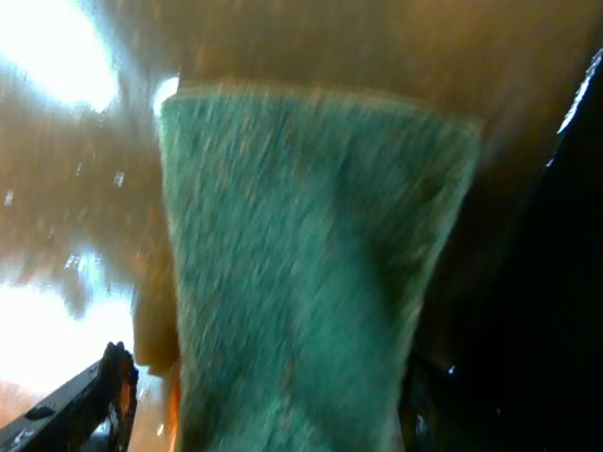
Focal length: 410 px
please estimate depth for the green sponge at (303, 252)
Maybe 83 mm.
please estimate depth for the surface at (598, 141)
Maybe 83 mm.
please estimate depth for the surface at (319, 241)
Maybe 82 mm.
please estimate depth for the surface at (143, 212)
Maybe 94 mm.
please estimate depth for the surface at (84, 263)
Maybe 95 mm.
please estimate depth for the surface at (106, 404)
Maybe 75 mm.
